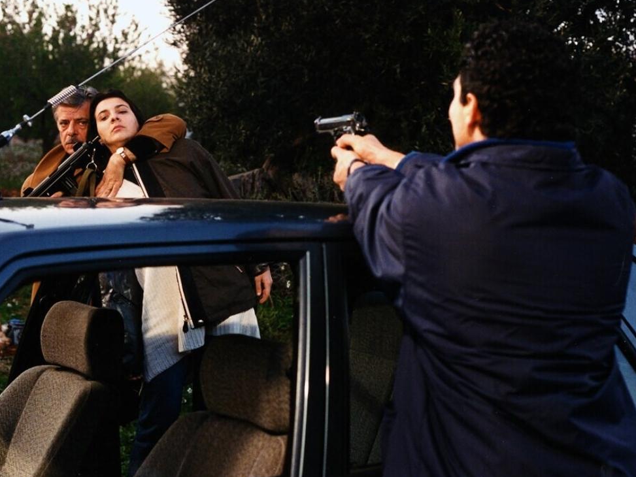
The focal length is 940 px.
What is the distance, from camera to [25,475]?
2625 mm

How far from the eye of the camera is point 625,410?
2.03 m

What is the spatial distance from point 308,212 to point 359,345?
0.43 metres

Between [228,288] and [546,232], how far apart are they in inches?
72.3

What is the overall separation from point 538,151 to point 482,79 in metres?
0.23

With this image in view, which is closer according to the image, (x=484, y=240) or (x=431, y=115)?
(x=484, y=240)

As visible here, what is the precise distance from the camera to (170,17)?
10029mm

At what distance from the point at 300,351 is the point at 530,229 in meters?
0.55

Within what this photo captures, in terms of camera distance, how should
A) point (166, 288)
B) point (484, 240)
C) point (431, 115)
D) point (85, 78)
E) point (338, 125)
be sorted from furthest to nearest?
point (85, 78) → point (431, 115) → point (166, 288) → point (338, 125) → point (484, 240)

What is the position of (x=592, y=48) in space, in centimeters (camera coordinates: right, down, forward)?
(249, -173, 851)

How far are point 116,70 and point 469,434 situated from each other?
19.9 metres

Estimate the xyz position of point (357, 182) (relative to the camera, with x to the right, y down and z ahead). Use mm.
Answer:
(88, -124, 2071)

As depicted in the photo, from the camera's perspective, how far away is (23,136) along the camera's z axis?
21.0 m

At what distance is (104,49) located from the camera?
1923cm

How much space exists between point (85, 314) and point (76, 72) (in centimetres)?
1731

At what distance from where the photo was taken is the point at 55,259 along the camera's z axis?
181 centimetres

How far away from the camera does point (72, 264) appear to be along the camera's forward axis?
1.81 m

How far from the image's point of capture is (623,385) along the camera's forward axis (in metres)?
2.08

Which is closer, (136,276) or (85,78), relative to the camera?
(136,276)

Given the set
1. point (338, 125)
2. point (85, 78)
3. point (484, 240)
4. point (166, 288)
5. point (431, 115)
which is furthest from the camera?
point (85, 78)

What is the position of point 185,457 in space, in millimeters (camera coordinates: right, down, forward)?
(-320, 532, 2266)

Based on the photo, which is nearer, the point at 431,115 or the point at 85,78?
the point at 431,115

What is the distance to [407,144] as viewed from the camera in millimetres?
8391
